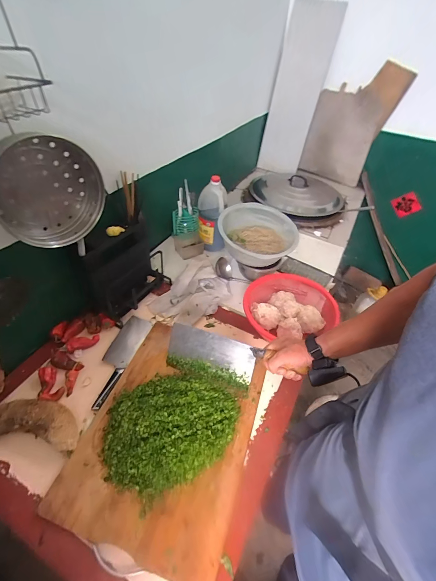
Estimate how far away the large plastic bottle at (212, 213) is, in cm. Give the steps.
Opposite edges: (212, 175), (212, 252)
Actual size ≈ 30.1 cm
Apparent size = 252 - 175 = 77 px
Focal length ≈ 280 px
Depth = focal length × actual size / apparent size = 280 × 30.1 / 77 = 109.5 cm
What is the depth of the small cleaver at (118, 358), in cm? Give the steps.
Opposite edges: (148, 320), (91, 409)
Actual size ≈ 30.0 cm
Apparent size = √((148 - 91)² + (409 - 320)²) = 106 px
Depth = focal length × actual size / apparent size = 280 × 30.0 / 106 = 79.2 cm
